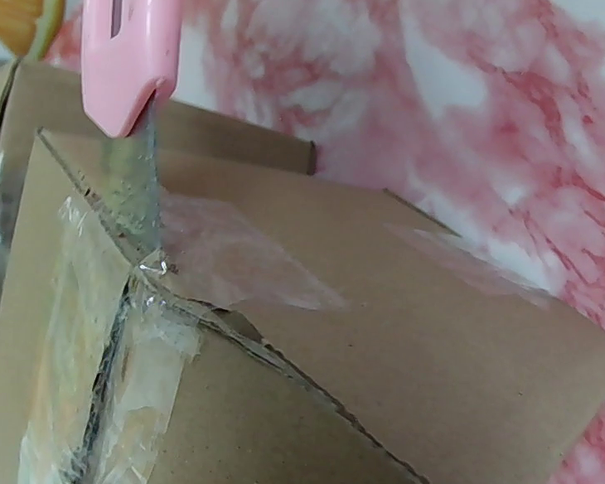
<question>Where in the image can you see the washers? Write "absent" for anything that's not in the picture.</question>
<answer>absent</answer>
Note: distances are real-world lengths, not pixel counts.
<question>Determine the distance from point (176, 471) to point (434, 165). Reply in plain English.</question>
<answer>The segment joining point (176, 471) and point (434, 165) has a length of 0.194 metres.</answer>
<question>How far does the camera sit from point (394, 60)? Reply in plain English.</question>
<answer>From the lens, point (394, 60) is about 0.264 metres away.</answer>
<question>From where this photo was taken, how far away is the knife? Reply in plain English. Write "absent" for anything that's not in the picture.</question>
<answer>In this image, the depth of the knife is roughly 0.081 metres.</answer>
